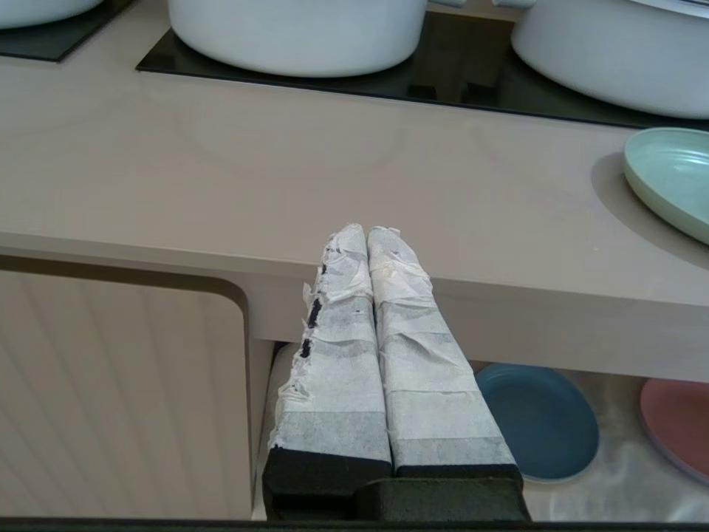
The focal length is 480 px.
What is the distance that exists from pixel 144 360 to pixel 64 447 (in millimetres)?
224

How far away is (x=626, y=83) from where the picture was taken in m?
0.568

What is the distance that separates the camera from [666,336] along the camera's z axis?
38.7 cm

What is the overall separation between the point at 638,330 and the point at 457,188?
0.589ft

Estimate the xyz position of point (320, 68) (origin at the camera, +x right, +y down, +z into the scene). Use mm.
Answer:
(-38, -217, 529)

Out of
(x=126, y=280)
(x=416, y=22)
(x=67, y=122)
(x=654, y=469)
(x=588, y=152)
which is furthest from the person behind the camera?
(x=654, y=469)

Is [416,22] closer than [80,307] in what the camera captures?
No

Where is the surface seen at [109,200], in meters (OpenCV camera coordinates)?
(-0.182, -0.049, 0.347)

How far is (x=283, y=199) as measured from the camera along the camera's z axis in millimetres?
376

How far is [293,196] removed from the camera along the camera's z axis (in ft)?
1.247

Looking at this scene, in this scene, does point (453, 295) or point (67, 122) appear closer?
point (453, 295)

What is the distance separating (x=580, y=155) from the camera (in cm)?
50.5

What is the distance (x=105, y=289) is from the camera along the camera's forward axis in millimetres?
344

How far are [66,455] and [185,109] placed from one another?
415mm

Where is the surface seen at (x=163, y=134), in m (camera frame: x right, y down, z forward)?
(-0.173, -0.119, 0.426)

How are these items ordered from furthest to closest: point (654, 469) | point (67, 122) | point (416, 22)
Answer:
point (654, 469) > point (416, 22) > point (67, 122)

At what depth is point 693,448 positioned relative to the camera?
2.487ft

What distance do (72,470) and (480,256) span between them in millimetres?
546

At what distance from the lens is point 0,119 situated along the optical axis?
0.412 meters

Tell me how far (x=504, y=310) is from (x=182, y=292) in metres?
0.238

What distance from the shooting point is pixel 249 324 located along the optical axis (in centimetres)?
39.2

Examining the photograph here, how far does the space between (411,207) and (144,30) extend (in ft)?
1.497

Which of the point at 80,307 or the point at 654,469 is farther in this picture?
the point at 654,469
